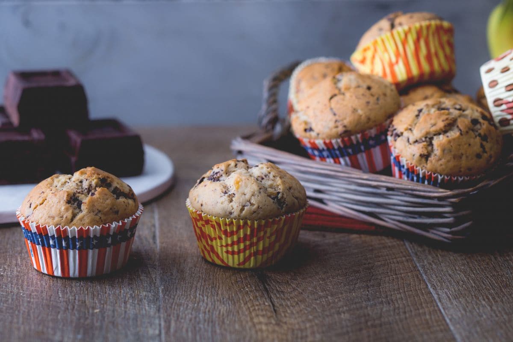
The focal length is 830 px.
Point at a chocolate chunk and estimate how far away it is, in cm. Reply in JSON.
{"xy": [103, 148], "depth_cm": 60.2}
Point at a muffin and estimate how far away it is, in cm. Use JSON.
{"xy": [79, 223], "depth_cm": 45.1}
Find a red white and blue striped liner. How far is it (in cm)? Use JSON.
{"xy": [79, 247], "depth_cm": 45.4}
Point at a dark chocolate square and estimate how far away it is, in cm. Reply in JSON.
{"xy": [45, 99], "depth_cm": 61.8}
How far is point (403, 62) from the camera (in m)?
0.571
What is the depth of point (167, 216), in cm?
56.7
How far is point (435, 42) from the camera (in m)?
0.570
